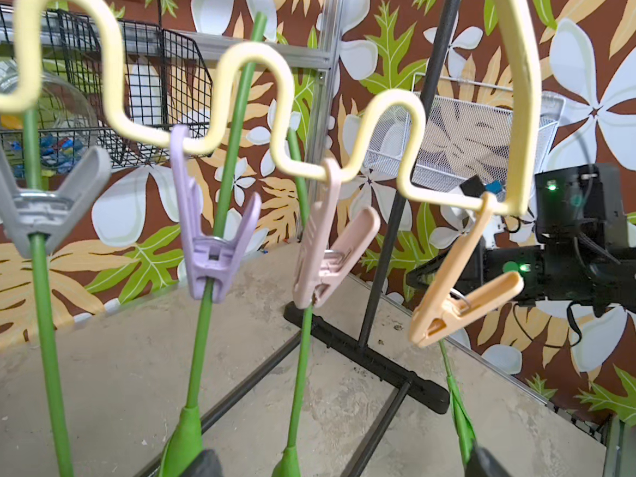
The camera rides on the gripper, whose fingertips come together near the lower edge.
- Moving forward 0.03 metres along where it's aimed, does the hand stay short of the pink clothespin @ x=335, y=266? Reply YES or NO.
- YES
